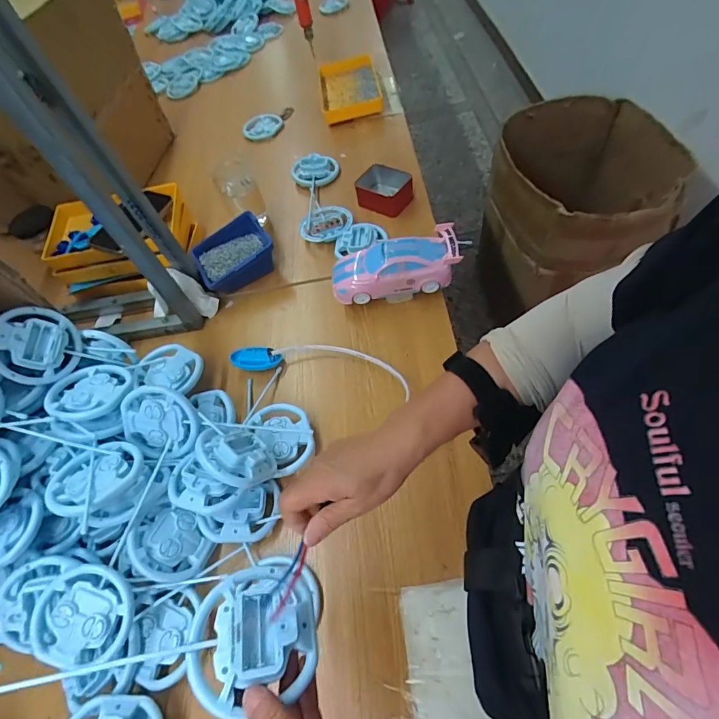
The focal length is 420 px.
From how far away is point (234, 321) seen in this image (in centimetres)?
75.6

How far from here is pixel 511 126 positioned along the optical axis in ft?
3.750

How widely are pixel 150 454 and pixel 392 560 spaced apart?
34.2 cm

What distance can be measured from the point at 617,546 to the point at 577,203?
1370mm

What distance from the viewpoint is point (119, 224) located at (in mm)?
561

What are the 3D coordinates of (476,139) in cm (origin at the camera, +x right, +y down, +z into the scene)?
(49.7, -93.8, 178.1)

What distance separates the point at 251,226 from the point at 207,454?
45.4 centimetres

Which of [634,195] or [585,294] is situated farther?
[634,195]

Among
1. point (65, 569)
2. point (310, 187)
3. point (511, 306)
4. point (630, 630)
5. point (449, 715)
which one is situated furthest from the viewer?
point (511, 306)

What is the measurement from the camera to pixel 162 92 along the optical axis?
114.0 centimetres

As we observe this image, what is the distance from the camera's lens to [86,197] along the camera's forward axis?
0.523 meters

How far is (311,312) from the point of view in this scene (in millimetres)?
721

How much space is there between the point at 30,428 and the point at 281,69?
108.4cm

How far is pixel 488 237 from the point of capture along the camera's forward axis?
1.527 meters

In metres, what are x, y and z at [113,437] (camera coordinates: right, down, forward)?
(-0.335, 0.106, 0.583)

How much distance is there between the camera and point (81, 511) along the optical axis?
1.536 ft

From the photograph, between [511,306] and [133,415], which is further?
[511,306]

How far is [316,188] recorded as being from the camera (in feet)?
2.836

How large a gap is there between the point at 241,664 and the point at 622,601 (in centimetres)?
27.4

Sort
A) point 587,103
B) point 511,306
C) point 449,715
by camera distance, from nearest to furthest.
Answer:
point 449,715, point 587,103, point 511,306

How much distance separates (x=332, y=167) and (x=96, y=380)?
0.599m

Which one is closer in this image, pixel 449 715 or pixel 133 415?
pixel 449 715

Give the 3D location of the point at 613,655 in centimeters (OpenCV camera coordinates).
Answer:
(9.6, 11.2, 16.2)
